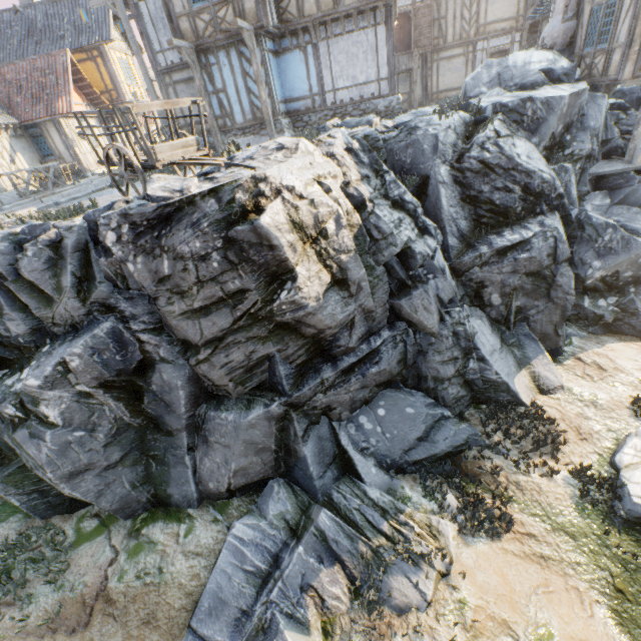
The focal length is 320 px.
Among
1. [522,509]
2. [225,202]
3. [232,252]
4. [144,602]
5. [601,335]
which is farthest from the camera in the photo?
[601,335]

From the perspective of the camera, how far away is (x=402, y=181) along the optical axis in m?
9.91

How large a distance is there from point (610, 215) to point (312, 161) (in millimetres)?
13934

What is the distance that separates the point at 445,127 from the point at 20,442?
43.4 feet

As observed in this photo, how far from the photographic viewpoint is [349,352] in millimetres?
7961

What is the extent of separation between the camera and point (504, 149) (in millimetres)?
9711

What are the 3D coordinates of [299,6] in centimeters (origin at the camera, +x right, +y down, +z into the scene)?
(-80, -1222, 1248)

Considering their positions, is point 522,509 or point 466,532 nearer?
point 466,532

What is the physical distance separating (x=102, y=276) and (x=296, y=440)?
17.6 feet

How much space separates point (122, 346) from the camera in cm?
636

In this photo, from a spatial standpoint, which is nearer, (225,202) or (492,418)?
(225,202)

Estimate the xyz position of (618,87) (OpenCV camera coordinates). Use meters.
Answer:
(14.75, -11.53, 15.87)

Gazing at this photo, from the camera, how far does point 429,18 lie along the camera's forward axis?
19.4 m

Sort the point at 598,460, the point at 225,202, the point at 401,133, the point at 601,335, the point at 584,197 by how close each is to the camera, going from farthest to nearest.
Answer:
the point at 584,197
the point at 601,335
the point at 401,133
the point at 598,460
the point at 225,202

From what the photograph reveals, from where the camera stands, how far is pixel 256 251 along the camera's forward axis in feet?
19.2

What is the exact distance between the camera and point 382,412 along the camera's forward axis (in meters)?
8.65

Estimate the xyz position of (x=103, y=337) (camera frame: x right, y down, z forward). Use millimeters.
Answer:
(-4173, 318, 6168)

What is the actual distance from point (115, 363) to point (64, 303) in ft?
4.64

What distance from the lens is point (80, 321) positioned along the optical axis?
625 cm

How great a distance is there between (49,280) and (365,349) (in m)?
6.62

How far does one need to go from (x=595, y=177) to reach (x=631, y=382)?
9677 millimetres

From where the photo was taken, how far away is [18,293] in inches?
236
